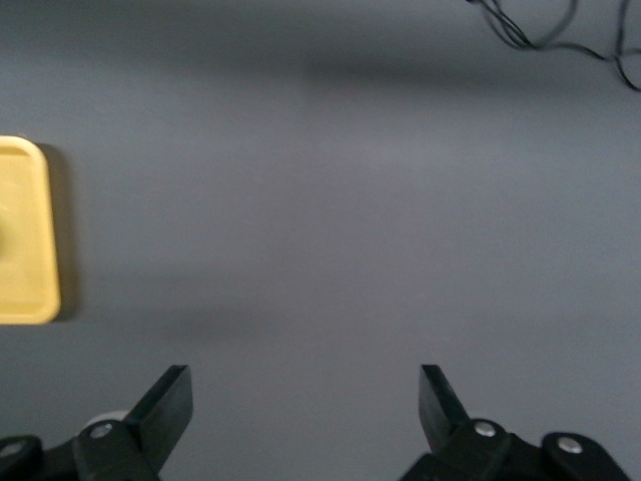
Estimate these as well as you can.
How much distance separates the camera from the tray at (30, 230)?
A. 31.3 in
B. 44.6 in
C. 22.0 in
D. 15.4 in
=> C. 22.0 in
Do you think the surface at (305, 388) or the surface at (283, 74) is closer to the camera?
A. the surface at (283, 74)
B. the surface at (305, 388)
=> A. the surface at (283, 74)
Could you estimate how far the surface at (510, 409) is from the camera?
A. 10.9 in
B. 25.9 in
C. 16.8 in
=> B. 25.9 in
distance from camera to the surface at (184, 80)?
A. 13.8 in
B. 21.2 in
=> B. 21.2 in
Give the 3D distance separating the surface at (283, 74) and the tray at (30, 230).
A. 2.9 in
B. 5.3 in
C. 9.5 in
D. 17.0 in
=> D. 17.0 in
